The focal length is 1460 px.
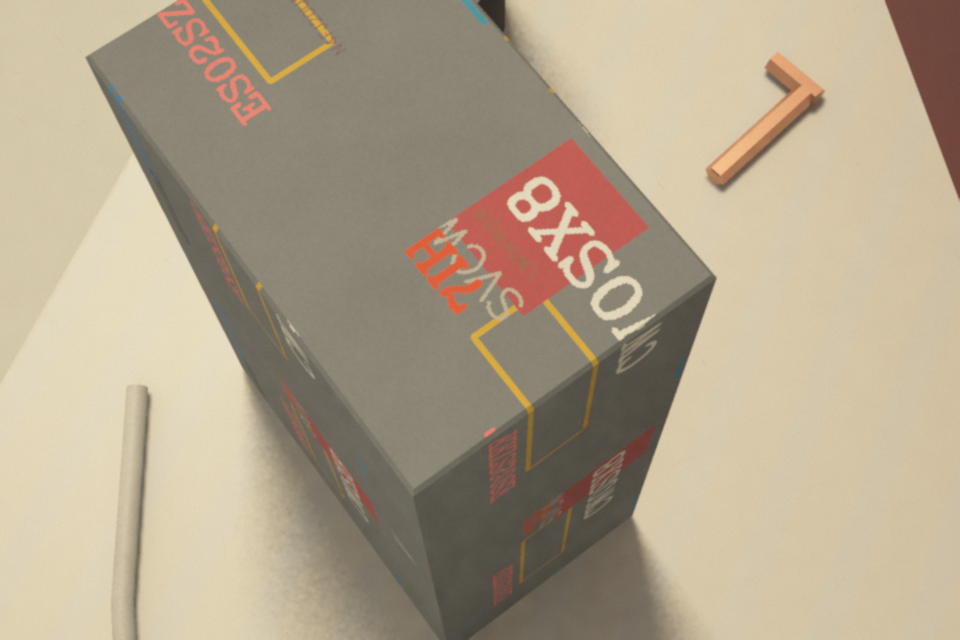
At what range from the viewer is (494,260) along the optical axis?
0.814 feet

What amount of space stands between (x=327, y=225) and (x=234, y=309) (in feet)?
0.243

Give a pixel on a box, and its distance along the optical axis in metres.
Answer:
(418, 274), 0.247 metres

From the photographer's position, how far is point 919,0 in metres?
0.440

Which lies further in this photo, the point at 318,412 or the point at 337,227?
the point at 318,412

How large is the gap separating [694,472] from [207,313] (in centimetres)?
14.9

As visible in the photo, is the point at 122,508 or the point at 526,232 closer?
the point at 526,232

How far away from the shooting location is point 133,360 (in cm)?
42.7

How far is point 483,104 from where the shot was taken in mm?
259

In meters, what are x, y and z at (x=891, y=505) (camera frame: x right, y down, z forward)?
(0.115, 0.052, 0.408)

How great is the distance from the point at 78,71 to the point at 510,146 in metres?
1.066

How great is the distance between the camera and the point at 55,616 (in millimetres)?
400

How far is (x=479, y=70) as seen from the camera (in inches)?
10.29

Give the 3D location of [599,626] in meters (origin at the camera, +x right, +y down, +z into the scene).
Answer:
(0.033, 0.083, 0.397)

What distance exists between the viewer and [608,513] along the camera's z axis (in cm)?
37.7

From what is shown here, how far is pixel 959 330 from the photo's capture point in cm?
42.6

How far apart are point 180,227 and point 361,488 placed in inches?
2.67

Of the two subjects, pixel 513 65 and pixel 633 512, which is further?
pixel 633 512
